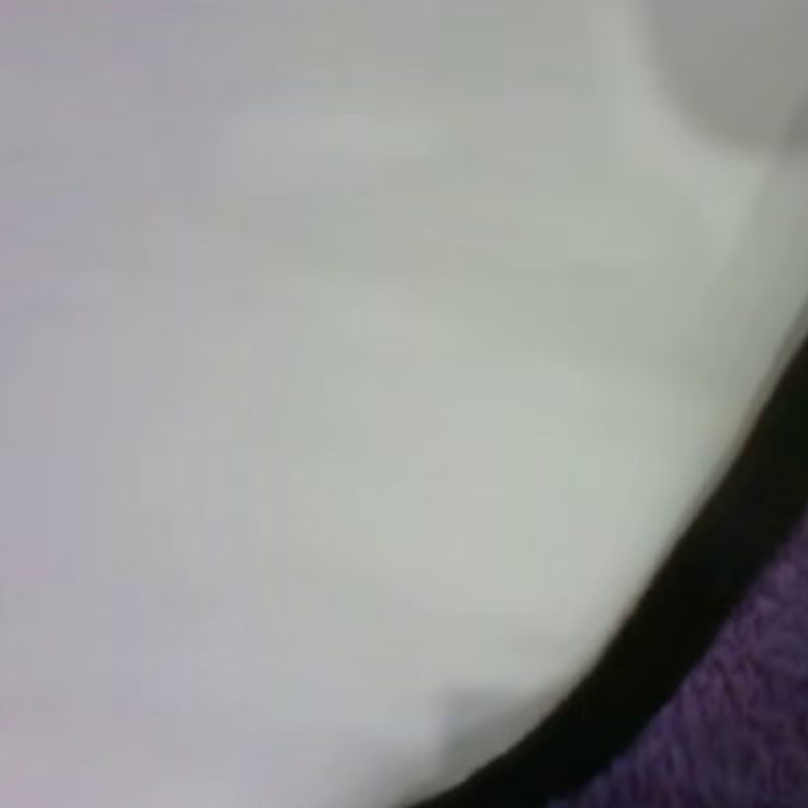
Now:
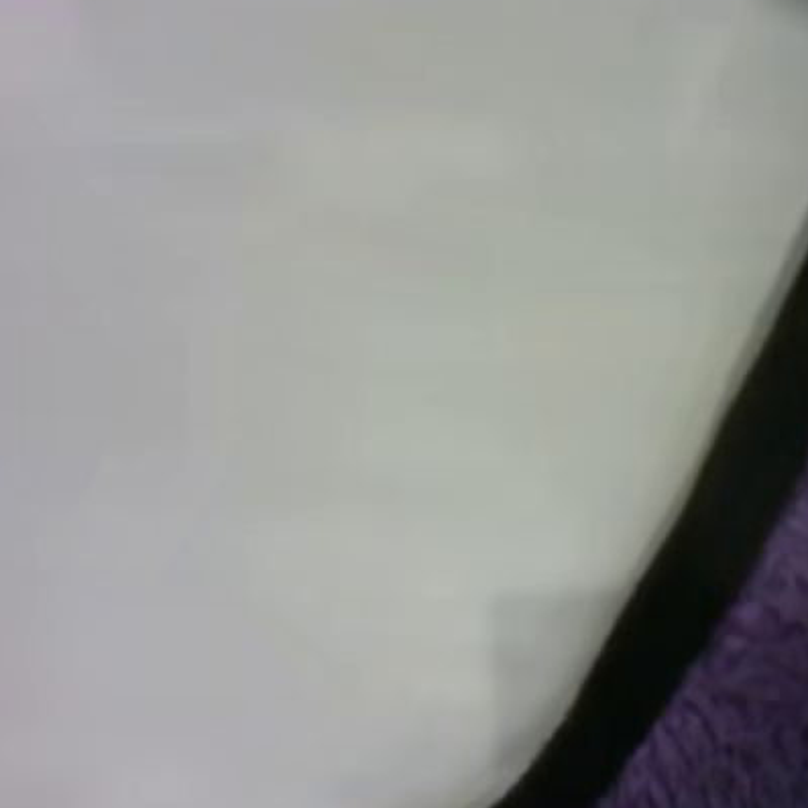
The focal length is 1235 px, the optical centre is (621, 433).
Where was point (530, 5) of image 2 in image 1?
out of view
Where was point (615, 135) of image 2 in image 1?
out of view
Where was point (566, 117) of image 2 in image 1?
out of view
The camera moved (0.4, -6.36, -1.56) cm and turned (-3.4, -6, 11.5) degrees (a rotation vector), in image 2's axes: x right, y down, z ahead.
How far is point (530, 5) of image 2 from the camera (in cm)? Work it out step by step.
Match in image 1: out of view, so can't triangulate
Estimated depth ≈ 10.6 cm
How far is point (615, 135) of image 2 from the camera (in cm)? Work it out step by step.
Match in image 1: out of view, so can't triangulate
Estimated depth ≈ 10.8 cm
